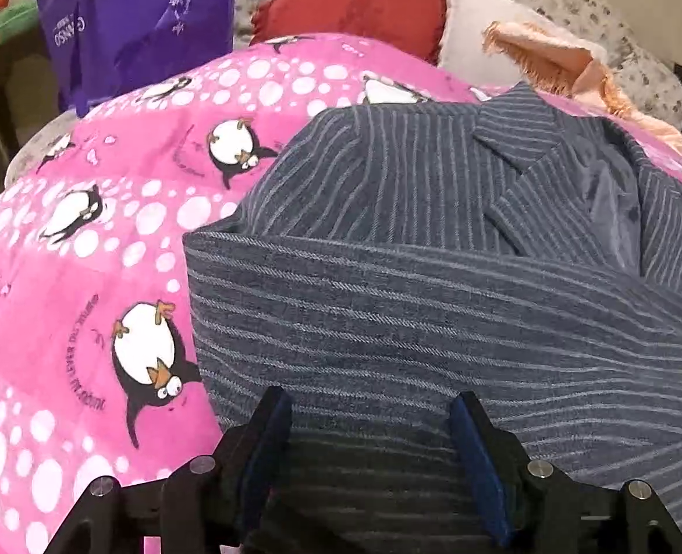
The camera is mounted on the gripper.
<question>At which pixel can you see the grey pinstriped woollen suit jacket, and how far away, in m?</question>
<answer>(490,306), 0.120m</answer>
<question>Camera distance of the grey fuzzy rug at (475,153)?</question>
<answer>grey fuzzy rug not found</answer>
